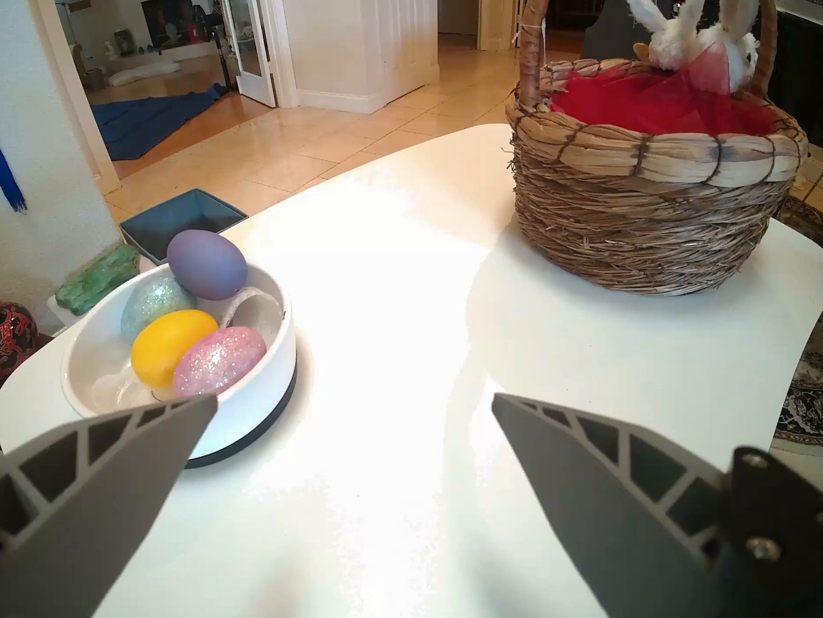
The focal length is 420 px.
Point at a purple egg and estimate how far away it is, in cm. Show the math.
Location: (205, 262)
Edges: (178, 233), (234, 295)
Span in pixels = sqrt((234 - 178)^2 + (295 - 233)^2) = 84 px
Actual span: about 5.3 cm
Distance from the camera = focal length * actual span / span in pixels = 420 * 5.3 / 84 = 26.5 cm
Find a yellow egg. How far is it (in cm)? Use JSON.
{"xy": [169, 345], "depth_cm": 23.2}
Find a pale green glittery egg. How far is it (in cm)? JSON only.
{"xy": [155, 302], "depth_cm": 25.9}
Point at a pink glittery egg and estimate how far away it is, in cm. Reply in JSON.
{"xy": [218, 362], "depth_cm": 21.6}
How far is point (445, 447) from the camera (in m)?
0.226
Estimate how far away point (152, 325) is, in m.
0.245
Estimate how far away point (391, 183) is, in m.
0.468
